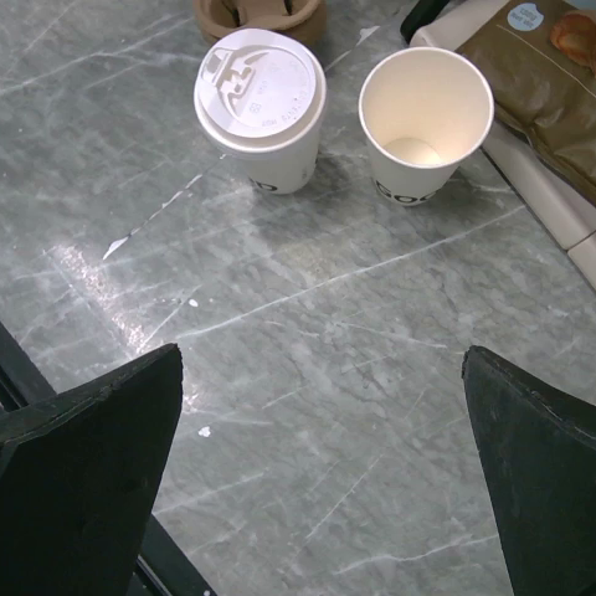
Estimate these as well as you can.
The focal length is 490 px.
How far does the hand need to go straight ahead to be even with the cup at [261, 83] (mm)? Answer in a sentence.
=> The cup at [261, 83] lies ahead of the gripper tips, along the gripper axis, by 230 millimetres.
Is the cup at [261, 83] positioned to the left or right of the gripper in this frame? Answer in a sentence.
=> With the gripper as reference, the cup at [261, 83] sits to the left.
